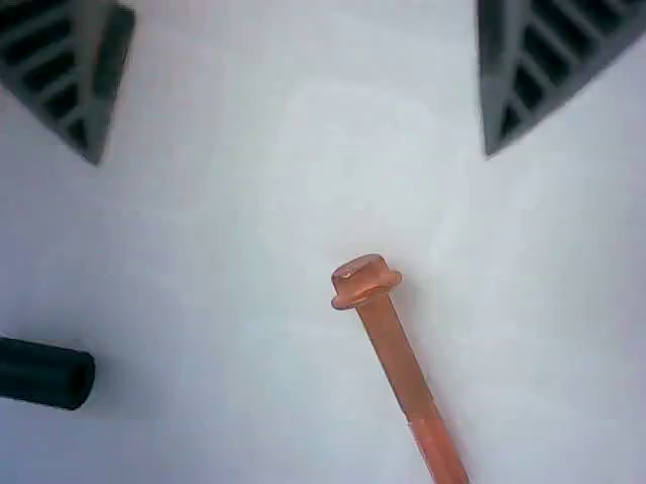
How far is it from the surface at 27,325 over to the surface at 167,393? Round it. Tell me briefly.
8 centimetres or so.
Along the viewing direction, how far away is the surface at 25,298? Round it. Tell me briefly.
Around 23 centimetres.
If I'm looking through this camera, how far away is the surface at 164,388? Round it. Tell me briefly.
Approximately 23 centimetres.
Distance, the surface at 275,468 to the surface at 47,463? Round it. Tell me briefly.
approx 11 centimetres
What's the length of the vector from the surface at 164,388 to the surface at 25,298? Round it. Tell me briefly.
Straight line: 8 centimetres.
